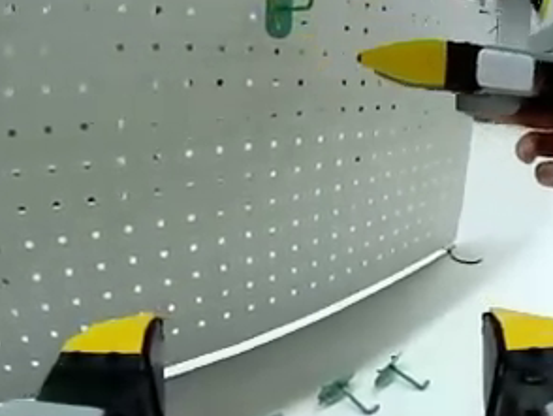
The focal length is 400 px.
> The spot at [251, 144] to the green hook at pixel [284, 10], how far? Reply in plain English.
From the spot at [251, 144] to the green hook at pixel [284, 10] it is 113 mm.
> Checking: how far is the spot at [531, 339] from my camera right now? Reply in plain English.
The camera is separated from the spot at [531, 339] by 86 mm.
> The green hook at pixel [284, 10] is how far from the camera? Reply in plain English.
The green hook at pixel [284, 10] sits 294 mm from the camera.
> Does the spot at [463, 134] sit beyond the 680 mm mark from the camera?
No
